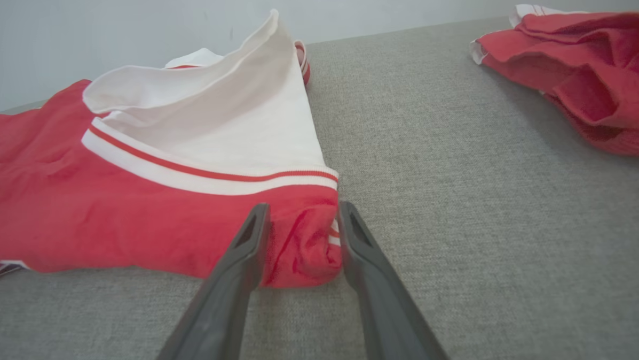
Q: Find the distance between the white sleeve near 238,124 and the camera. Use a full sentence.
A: The white sleeve near 238,124 sits 167 mm from the camera.
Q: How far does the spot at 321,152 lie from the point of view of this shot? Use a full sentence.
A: The spot at 321,152 has a depth from the camera of 148 mm.
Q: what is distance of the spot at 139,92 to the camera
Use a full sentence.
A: The spot at 139,92 is at a depth of 156 mm.
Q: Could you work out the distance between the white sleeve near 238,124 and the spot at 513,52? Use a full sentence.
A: distance from the white sleeve near 238,124 to the spot at 513,52 is roughly 188 mm
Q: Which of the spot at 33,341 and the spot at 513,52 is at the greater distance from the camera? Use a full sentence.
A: Measured from the camera, the farther of the spot at 33,341 and the spot at 513,52 is the spot at 513,52.
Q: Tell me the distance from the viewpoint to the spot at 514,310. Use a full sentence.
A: Relative to the camera, the spot at 514,310 sits at a depth of 92 mm.
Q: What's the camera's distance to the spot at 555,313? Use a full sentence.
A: The depth of the spot at 555,313 is 90 mm.
